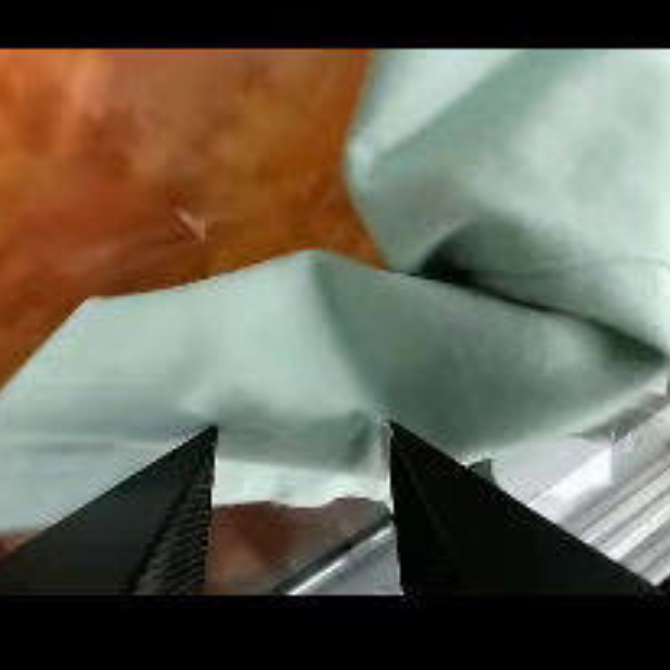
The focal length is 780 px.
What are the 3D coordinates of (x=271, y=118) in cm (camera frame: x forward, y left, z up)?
(16.6, 1.3, 4.6)

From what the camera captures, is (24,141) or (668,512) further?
(668,512)

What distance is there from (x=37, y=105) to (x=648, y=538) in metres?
0.51

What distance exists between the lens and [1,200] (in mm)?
141

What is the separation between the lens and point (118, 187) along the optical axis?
0.15 metres

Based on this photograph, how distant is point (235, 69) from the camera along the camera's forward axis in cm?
15.4

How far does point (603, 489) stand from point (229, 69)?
0.37 meters

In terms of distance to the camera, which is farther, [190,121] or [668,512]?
[668,512]

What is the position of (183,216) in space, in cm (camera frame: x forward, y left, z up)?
(16.7, 3.2, 2.6)

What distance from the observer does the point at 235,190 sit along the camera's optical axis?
0.17m

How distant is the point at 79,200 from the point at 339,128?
0.202 feet

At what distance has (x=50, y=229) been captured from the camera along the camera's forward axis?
5.90 inches

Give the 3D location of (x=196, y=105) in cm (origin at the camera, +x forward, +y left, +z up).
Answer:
(15.3, 2.7, 4.5)

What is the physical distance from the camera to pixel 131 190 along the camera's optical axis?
0.511ft

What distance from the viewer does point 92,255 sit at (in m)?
0.16

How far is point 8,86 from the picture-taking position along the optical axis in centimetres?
13.0

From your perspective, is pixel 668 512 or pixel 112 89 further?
pixel 668 512

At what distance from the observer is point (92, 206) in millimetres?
153

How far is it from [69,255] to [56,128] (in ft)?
0.09
